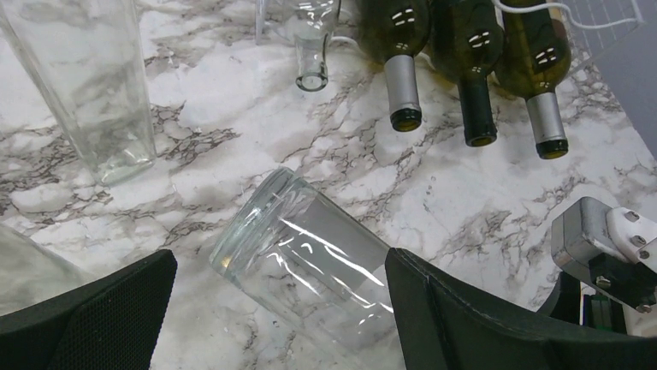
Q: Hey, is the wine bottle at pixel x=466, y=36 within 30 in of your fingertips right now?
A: yes
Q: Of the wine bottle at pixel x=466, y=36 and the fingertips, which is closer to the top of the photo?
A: the wine bottle at pixel x=466, y=36
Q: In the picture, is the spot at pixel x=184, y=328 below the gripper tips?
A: yes
